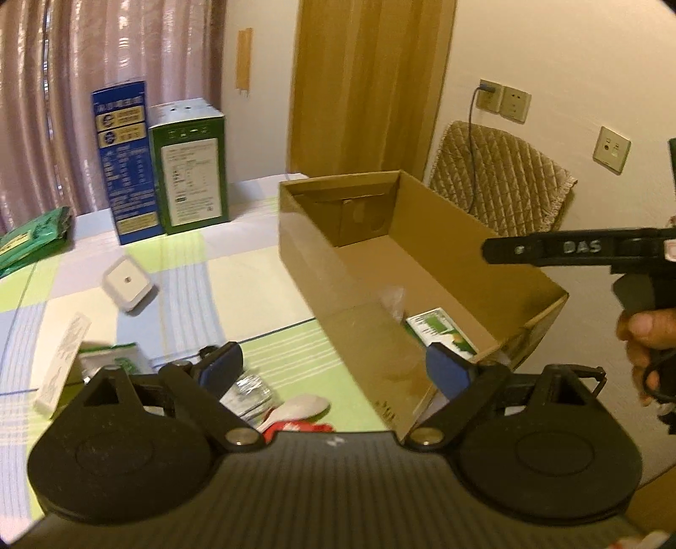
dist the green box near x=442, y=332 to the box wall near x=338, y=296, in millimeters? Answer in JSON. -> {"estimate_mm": 141}
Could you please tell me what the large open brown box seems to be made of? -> It seems to be made of cardboard.
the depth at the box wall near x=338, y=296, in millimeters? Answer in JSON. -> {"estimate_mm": 317}
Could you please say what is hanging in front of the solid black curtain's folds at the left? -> The curtain is actually pinkish, not black.
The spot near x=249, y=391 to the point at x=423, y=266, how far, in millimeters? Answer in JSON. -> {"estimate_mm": 347}
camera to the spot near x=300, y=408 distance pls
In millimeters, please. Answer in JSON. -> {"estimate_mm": 278}
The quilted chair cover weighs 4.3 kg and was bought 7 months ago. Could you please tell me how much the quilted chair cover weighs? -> The quilted chair cover weighs 4.3 kg.
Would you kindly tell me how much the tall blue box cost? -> Sorry, the photo can't show its price.
